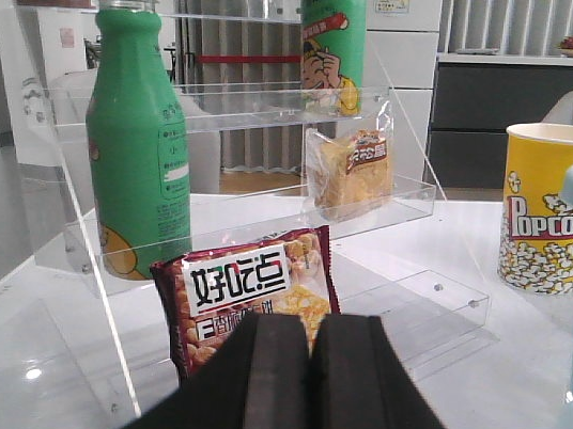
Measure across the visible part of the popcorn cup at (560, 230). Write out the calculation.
Real size ≈ 19.4 cm
Edges: (556, 293), (568, 125)
Size in pixels = sqrt((568 - 556)^2 + (293 - 125)^2) = 168 px
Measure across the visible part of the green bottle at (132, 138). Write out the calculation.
Real size ≈ 6.3 cm
Edges: (88, 142), (186, 135)
Size in pixels = sqrt((186 - 88)^2 + (142 - 135)^2) = 98 px
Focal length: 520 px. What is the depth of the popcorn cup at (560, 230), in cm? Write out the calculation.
Depth = focal length * real size / size in pixels = 520 * 19.4 / 168 = 60.0 cm
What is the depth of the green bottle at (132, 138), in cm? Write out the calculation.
Depth = focal length * real size / size in pixels = 520 * 6.3 / 98 = 33.4 cm
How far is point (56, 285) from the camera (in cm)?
58.8
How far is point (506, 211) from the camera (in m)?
0.60
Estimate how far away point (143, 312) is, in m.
0.54
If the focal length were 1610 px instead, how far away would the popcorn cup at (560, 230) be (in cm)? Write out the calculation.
Depth = focal length * real size / size in pixels = 1610 * 19.4 / 168 = 185.9 cm
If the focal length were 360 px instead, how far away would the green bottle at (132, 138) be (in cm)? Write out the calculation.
Depth = focal length * real size / size in pixels = 360 * 6.3 / 98 = 23.1 cm
